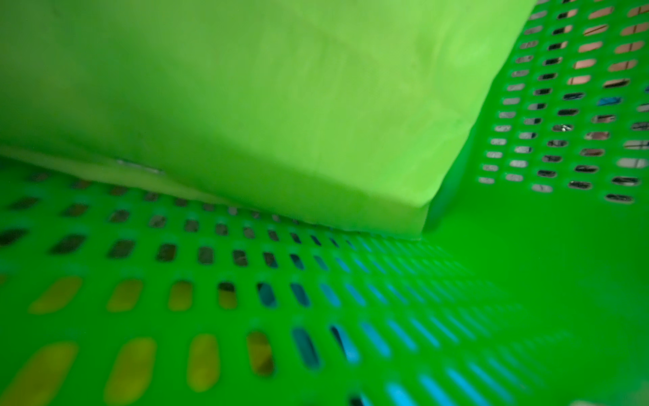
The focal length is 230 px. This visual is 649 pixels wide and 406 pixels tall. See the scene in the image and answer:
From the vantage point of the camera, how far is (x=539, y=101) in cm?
11.4

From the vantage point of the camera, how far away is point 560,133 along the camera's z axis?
106mm

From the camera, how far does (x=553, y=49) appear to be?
11.1 cm

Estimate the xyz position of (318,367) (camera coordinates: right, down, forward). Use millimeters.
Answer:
(0, 27, 40)

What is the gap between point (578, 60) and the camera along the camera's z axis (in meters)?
0.10

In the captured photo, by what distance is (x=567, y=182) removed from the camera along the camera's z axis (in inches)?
4.05

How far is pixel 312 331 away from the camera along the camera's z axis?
4.7 cm

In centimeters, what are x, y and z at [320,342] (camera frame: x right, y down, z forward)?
(0.0, 2.5, 4.5)

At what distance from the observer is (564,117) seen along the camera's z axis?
0.11 m

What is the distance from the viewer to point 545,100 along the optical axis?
0.368 feet

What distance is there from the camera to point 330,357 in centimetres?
4.3

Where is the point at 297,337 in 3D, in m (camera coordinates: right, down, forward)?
(-0.005, 0.025, 0.046)
